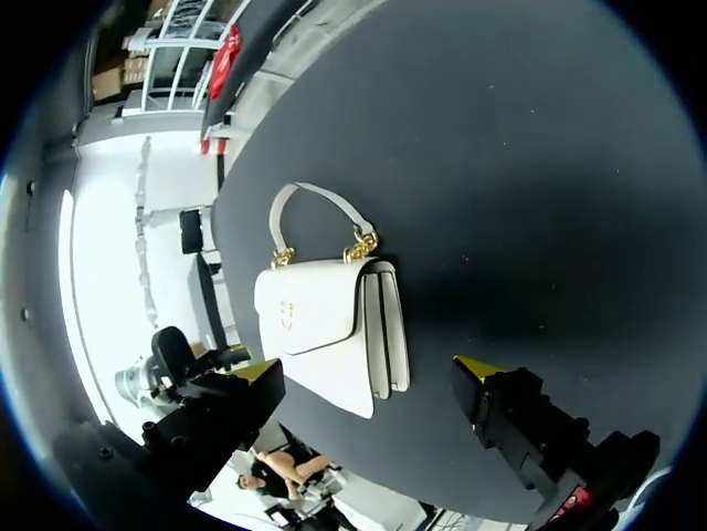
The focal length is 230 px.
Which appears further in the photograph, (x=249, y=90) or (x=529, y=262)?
(x=249, y=90)

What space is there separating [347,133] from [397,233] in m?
0.122

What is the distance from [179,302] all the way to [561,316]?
2992 mm

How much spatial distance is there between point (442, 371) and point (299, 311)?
140 millimetres

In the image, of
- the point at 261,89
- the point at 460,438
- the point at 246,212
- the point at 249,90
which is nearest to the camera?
the point at 460,438

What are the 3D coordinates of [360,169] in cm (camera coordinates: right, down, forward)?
(-0.6, -10.1, 20.8)

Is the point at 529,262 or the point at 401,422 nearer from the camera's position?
the point at 529,262

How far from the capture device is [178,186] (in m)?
2.168

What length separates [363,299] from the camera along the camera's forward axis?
169mm

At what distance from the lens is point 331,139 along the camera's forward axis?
0.742 feet

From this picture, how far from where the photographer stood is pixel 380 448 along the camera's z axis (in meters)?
0.266

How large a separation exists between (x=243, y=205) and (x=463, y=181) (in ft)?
1.401

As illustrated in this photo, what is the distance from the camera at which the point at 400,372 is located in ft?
0.665

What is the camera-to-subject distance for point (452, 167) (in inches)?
5.97

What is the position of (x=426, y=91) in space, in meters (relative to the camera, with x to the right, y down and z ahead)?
(0.051, -0.153, 0.146)

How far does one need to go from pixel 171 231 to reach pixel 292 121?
286.9 cm

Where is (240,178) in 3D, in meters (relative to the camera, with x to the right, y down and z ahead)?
(-0.272, -0.207, 0.420)

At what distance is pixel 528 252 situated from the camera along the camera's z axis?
0.417 feet

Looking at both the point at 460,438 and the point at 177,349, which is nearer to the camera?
the point at 460,438

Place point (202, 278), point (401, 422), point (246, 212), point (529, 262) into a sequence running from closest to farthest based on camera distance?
point (529, 262), point (401, 422), point (246, 212), point (202, 278)

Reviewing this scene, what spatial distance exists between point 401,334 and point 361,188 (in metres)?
0.139

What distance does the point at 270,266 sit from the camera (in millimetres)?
366

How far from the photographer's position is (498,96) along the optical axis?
0.112m
